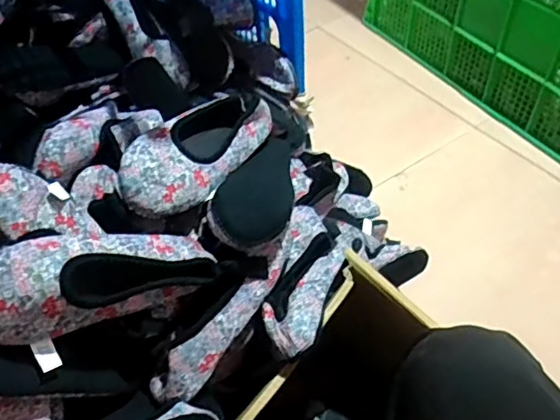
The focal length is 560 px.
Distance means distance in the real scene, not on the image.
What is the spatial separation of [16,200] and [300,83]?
558 millimetres

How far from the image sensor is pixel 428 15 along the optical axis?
60.96 inches

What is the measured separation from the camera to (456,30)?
58.12 inches

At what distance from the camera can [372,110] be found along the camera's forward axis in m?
1.441

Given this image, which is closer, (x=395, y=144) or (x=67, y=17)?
(x=67, y=17)

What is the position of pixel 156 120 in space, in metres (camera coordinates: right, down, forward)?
(-0.161, -0.116, 0.734)

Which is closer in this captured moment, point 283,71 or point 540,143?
point 283,71

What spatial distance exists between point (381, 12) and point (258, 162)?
1152 millimetres

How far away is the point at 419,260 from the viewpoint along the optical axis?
2.866ft

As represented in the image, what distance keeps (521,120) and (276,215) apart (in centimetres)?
98.8

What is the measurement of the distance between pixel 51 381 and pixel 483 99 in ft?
4.207

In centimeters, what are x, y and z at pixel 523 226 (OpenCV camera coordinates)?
(50.0, 3.4, 114.5)

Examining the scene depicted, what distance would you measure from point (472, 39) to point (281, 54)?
0.704 m

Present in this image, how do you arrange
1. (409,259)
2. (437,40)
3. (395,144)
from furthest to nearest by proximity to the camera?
(437,40), (395,144), (409,259)

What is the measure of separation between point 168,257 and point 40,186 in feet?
0.488

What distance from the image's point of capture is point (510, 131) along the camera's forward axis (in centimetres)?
138.2

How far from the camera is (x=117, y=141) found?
28.60 inches

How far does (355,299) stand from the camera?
28.56 inches

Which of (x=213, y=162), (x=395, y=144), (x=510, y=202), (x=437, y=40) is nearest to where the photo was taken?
(x=213, y=162)

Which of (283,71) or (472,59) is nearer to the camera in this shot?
(283,71)

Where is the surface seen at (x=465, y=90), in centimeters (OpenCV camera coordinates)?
(49.8, -32.1, 150.7)

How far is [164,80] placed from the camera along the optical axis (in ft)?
2.770

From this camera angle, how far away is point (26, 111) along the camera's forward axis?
79.1 centimetres
